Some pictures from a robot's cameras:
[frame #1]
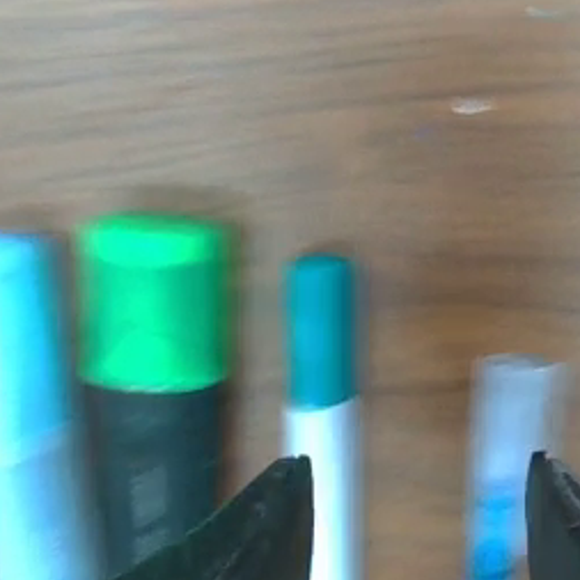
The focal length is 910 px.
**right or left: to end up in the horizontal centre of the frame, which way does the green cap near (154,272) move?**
Right

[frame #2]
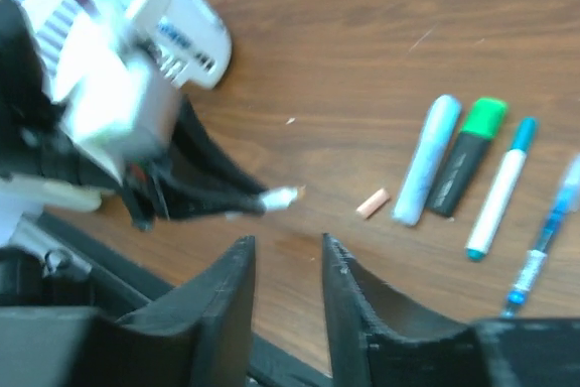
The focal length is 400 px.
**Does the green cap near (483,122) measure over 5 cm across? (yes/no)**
No

